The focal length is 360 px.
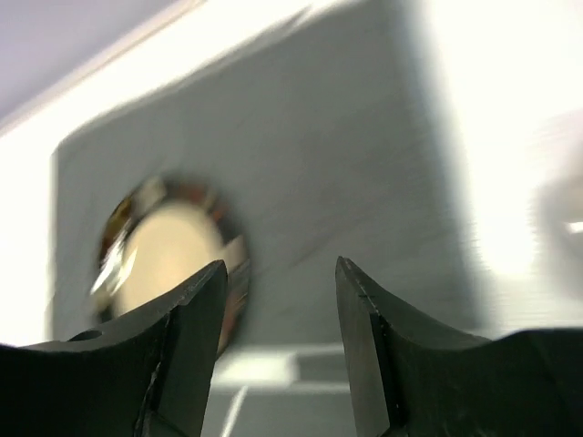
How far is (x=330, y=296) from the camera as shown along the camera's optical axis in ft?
1.03

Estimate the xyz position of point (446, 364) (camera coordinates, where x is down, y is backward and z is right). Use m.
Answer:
(0.018, -0.044, 0.019)

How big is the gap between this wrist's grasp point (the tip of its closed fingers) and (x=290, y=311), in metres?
0.19

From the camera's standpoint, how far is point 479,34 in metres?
0.29

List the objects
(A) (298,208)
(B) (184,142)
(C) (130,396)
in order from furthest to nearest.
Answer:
1. (B) (184,142)
2. (A) (298,208)
3. (C) (130,396)

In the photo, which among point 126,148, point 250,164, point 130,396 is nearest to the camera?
point 130,396

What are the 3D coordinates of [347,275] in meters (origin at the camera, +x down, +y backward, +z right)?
(0.018, -0.122, 0.018)

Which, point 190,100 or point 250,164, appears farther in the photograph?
point 190,100

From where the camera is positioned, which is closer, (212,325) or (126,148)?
(212,325)

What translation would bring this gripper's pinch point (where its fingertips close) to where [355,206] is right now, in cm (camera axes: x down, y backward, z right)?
(-3.2, -16.5, 6.0)

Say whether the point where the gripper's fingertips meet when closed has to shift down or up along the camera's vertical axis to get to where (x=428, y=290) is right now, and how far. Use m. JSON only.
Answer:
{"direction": "down", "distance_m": 0.035}

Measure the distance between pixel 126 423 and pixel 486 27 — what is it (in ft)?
1.16

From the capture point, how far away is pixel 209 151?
39.8cm

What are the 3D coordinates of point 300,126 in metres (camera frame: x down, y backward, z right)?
(-0.093, -0.351, 0.007)

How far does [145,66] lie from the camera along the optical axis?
0.48 meters

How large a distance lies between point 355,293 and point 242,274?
0.857 ft

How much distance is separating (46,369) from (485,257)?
281 millimetres

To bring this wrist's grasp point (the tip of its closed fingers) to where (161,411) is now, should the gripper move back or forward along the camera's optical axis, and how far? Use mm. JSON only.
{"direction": "back", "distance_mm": 73}

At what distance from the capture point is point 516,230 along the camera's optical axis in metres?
0.26

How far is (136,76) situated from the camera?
1.595 feet

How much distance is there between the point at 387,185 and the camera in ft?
1.00

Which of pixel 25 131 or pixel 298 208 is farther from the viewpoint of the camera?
pixel 25 131

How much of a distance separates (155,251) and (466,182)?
32.7 centimetres

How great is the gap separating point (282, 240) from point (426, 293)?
135mm

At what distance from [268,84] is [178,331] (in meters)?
0.34

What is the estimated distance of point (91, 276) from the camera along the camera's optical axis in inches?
18.11

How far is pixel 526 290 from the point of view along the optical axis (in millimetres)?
251
